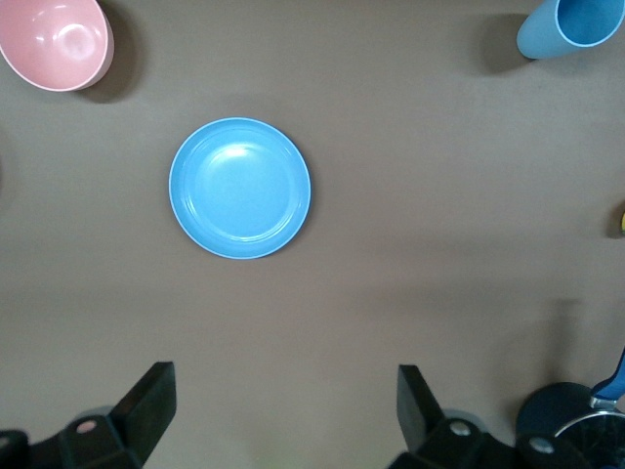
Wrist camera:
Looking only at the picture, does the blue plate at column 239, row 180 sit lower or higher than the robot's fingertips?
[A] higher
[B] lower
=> [A] higher
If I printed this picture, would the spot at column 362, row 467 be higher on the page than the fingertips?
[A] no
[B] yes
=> [A] no
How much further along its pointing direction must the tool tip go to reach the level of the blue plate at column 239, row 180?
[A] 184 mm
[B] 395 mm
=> [B] 395 mm
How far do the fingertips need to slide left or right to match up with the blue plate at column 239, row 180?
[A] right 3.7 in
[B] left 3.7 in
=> [B] left 3.7 in
